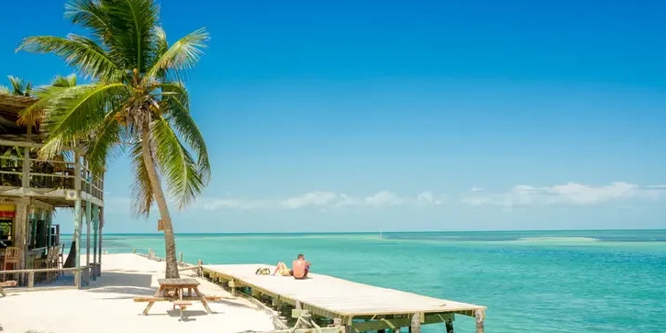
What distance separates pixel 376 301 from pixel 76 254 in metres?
9.67

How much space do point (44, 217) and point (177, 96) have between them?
9.76 m

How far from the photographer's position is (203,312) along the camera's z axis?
14301mm

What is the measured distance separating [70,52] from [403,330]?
12249 millimetres

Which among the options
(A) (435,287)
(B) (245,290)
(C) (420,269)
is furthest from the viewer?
(C) (420,269)

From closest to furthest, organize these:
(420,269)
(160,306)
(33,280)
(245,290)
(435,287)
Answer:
(160,306) → (33,280) → (245,290) → (435,287) → (420,269)

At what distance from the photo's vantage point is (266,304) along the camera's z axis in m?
19.7

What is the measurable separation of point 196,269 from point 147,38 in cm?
1496

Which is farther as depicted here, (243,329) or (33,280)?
(33,280)

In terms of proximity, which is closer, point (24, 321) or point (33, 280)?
point (24, 321)

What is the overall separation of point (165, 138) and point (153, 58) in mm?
2378

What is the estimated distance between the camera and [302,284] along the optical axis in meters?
17.0

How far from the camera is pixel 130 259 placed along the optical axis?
37.9 m

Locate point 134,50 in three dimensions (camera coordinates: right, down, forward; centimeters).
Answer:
(-524, -305, 1616)

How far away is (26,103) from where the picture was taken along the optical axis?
55.9ft

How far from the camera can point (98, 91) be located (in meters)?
14.8

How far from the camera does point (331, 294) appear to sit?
1423cm

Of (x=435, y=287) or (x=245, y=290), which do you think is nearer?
(x=245, y=290)

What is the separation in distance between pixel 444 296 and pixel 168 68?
60.2 feet

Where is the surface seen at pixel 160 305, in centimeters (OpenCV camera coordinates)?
(-420, 341, 1498)

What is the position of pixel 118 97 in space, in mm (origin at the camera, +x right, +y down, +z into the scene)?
(-5659, -1817, 16196)

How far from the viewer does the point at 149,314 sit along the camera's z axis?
13.7m

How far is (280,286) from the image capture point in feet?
54.2
